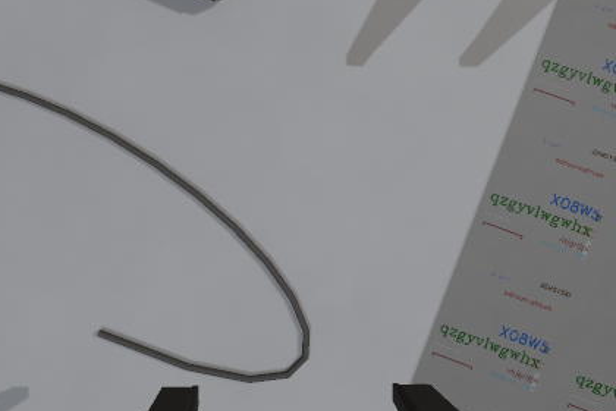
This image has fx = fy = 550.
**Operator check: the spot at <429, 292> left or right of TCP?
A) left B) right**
B) right

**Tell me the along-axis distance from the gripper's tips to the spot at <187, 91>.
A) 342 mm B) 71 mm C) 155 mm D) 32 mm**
C) 155 mm

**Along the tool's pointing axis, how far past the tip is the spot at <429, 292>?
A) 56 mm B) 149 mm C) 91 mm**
B) 149 mm

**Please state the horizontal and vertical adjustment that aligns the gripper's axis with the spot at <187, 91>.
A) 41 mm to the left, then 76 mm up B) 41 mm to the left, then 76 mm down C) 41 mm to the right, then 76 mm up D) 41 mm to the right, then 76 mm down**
A) 41 mm to the left, then 76 mm up

